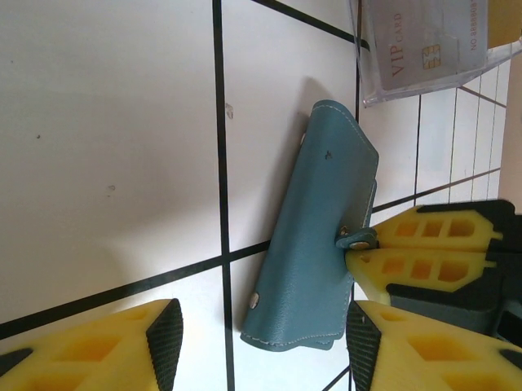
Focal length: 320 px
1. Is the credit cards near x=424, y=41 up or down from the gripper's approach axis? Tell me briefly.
You'd move up.
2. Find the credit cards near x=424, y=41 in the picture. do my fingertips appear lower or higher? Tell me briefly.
In the picture, the fingertips appear lower than the credit cards near x=424, y=41.
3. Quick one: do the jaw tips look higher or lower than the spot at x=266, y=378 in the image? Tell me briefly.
The jaw tips are higher in the image.
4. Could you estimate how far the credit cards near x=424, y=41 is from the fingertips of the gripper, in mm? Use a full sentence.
The separation between the fingertips and the credit cards near x=424, y=41 measures 163 mm.
